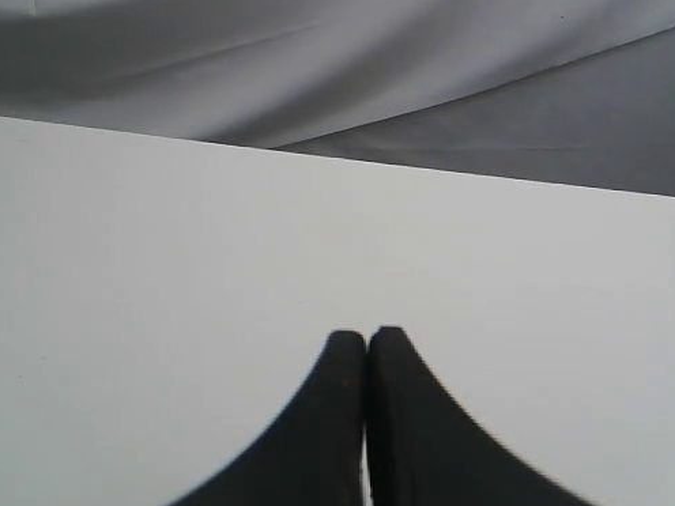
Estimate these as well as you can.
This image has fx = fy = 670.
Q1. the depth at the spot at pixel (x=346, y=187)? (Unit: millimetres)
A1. 662

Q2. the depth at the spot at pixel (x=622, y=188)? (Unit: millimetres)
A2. 1210

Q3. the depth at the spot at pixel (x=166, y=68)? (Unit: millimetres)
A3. 1128

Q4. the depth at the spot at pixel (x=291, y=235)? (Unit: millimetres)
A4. 576

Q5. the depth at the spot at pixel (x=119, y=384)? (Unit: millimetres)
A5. 413

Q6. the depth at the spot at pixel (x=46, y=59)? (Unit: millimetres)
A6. 1127

